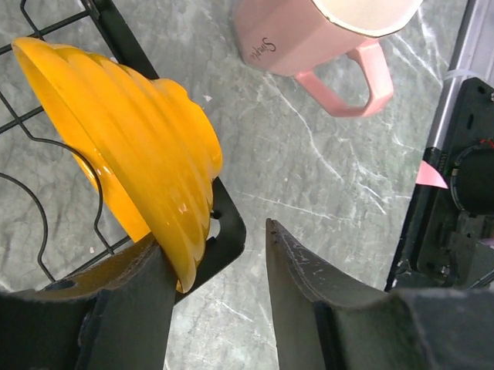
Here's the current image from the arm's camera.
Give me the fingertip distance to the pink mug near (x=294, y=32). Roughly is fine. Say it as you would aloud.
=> One hundred eight millimetres.
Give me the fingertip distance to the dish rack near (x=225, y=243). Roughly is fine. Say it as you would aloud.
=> Fifty-five millimetres.
